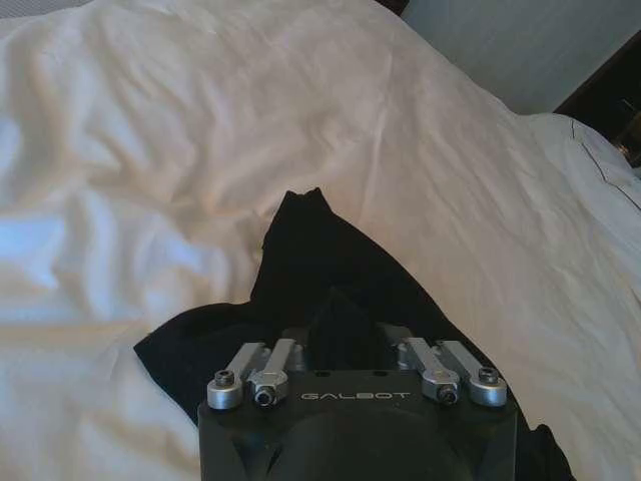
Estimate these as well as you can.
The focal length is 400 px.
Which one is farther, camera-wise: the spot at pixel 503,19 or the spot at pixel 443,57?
the spot at pixel 503,19
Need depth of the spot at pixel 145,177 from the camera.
32 cm
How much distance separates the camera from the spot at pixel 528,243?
65 cm
